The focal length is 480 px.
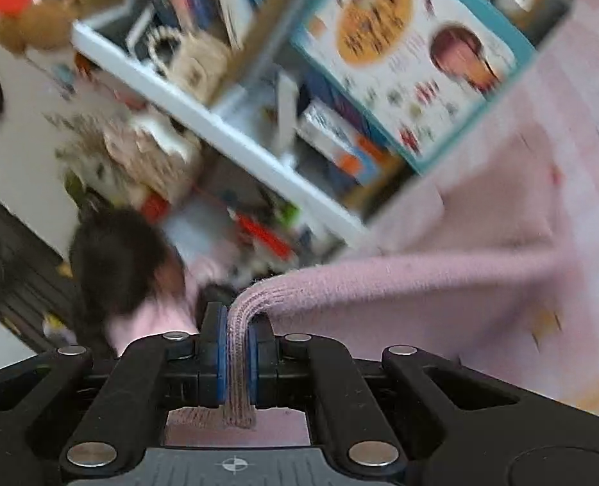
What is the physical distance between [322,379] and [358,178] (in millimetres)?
697

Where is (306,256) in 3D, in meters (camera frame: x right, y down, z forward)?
(0.014, 0.028, 0.984)

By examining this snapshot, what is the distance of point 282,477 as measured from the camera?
0.183 feet

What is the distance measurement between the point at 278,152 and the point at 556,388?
2.072 ft

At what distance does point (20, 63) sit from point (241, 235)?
2.698ft

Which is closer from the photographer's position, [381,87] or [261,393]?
[261,393]

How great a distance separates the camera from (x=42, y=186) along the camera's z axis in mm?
1481

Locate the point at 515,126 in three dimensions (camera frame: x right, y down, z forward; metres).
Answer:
(0.230, -0.116, 0.455)

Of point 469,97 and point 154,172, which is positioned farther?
point 154,172

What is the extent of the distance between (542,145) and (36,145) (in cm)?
145.3

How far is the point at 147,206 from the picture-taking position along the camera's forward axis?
99.8 centimetres

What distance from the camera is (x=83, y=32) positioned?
703mm

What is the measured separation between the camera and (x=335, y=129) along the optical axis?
73.0 cm

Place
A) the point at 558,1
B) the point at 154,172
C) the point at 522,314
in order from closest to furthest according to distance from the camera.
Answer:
the point at 522,314 < the point at 558,1 < the point at 154,172

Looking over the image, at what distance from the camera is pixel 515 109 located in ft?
1.564

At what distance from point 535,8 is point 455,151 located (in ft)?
0.717

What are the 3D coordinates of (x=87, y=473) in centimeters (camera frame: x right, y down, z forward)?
(-2.6, 3.0, 5.2)

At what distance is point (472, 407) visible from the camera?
78 millimetres

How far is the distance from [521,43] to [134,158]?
685 millimetres

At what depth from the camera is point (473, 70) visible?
55.9 cm

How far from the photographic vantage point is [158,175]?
863mm

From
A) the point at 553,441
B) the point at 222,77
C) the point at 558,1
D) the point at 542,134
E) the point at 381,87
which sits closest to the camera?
the point at 553,441

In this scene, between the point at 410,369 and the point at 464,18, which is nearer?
the point at 410,369
